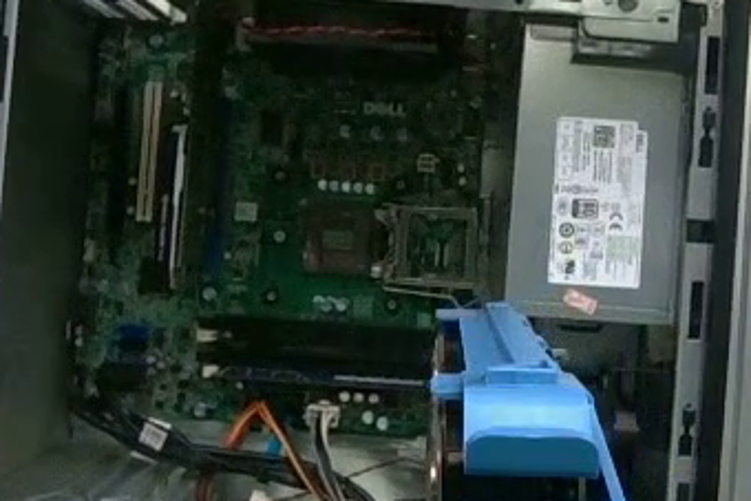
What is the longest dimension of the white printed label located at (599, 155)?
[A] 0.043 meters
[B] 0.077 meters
B
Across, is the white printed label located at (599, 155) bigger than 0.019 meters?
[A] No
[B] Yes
B
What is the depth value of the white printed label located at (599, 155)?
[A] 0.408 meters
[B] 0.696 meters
A
